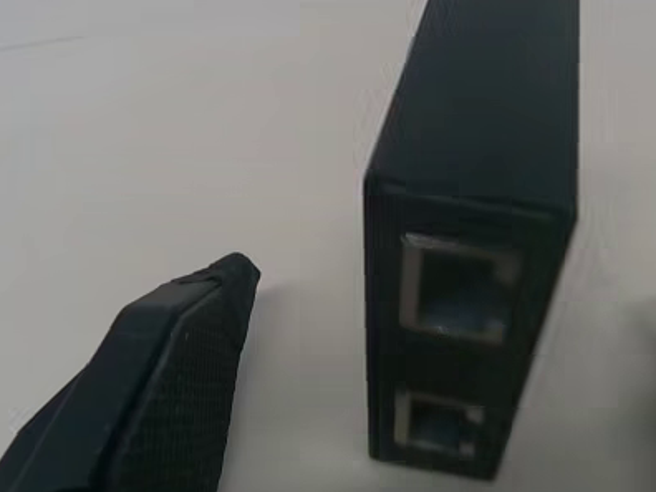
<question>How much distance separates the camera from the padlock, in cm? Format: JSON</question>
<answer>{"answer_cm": null}</answer>
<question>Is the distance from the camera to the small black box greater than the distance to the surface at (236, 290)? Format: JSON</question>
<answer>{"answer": false}</answer>
